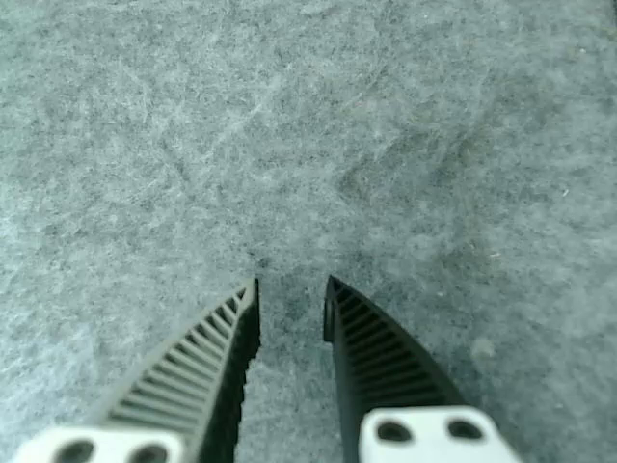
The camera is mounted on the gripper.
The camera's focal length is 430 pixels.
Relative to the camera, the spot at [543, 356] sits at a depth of 137 mm.
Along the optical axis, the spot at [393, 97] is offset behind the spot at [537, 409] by 24 mm.
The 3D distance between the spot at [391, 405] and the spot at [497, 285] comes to 72 mm.
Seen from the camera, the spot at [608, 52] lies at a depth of 156 mm.
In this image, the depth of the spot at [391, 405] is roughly 89 mm.
